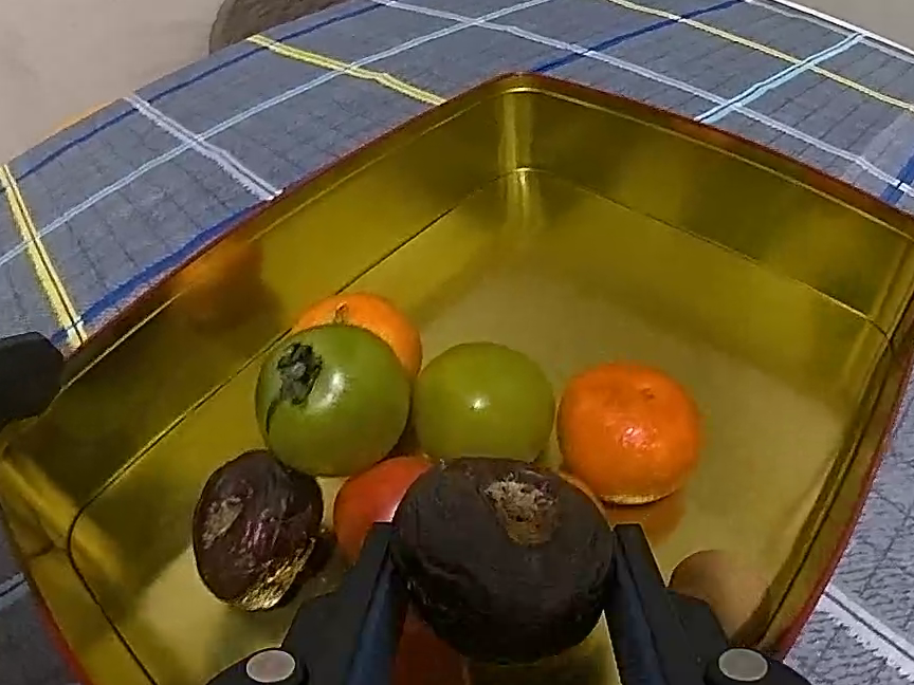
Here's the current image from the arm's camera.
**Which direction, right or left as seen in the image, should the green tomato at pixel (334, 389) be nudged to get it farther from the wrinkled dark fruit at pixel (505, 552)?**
Left

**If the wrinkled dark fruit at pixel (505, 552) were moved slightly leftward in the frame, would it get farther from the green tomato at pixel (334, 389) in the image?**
No

